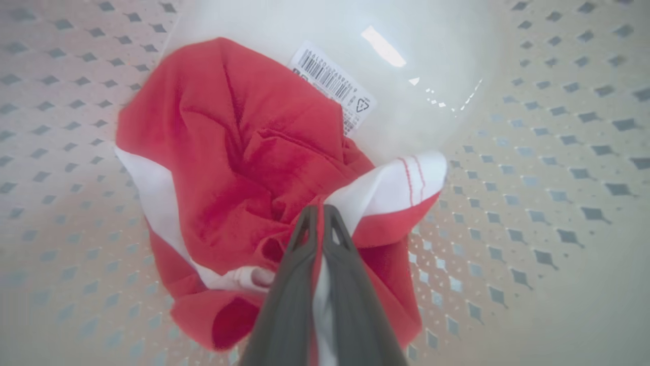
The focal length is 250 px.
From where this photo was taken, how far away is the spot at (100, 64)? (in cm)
Around 14.2 centimetres.
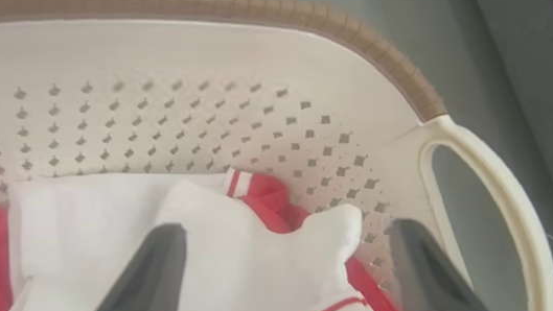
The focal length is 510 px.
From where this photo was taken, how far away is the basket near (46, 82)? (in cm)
Around 20.9 centimetres.
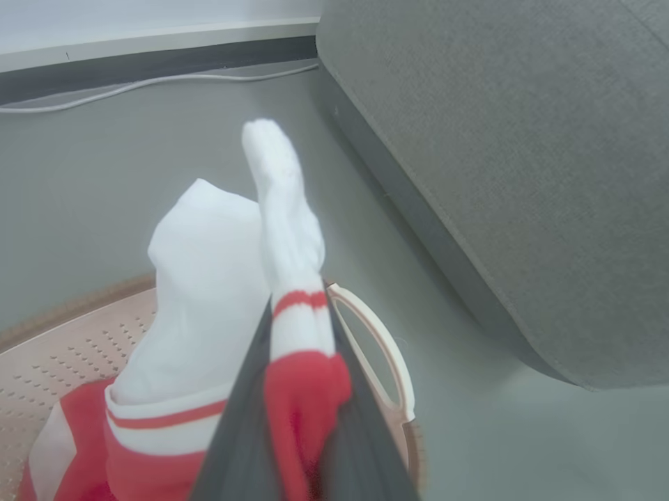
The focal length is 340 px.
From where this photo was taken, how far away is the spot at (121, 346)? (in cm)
Around 27.6 centimetres.
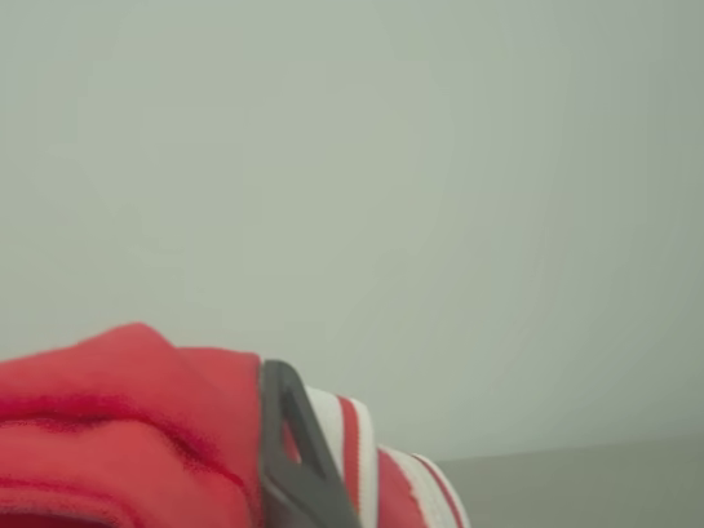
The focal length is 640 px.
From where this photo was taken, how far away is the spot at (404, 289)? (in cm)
Around 71.9 centimetres.
